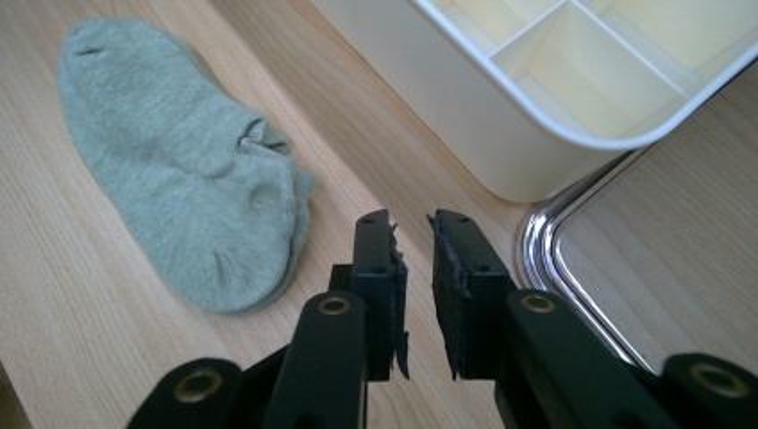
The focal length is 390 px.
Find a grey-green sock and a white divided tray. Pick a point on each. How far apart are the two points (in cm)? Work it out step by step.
Grey-green sock: at (193, 168), depth: about 18.1 cm
White divided tray: at (547, 84), depth: about 19.1 cm
Difference in the image plane: about 17.5 cm
Depth difference = 19.1 - 18.1 = 1.0 cm
Straight-line distance = sqrt(difference in the image plane^2 + depth difference^2) = sqrt(17.5^2 + 1.0^2) = 17.5 cm
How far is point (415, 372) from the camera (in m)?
0.16
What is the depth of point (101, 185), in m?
0.19
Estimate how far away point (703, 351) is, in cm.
16.3
